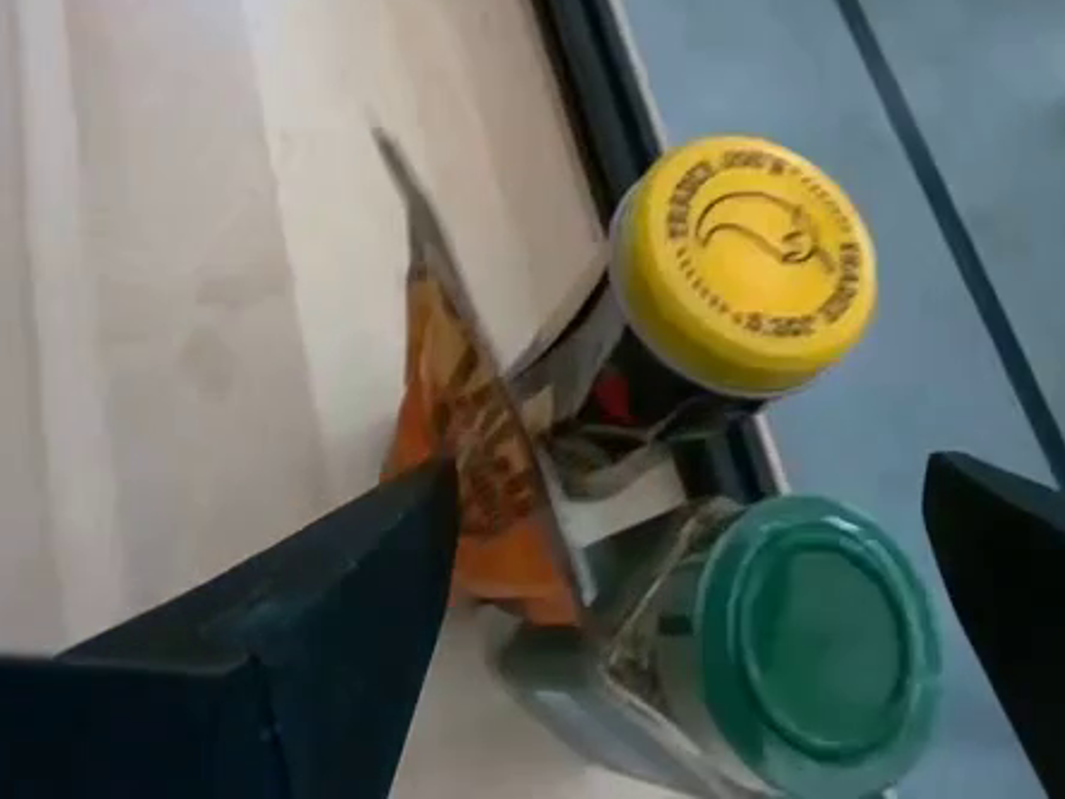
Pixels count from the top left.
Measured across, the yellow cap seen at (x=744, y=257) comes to 4.7 cm.
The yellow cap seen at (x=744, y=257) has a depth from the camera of 13.9 cm.
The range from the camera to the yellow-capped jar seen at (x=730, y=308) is 13.4 cm.
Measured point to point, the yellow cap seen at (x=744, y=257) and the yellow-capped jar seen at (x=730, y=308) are 1.1 cm apart.
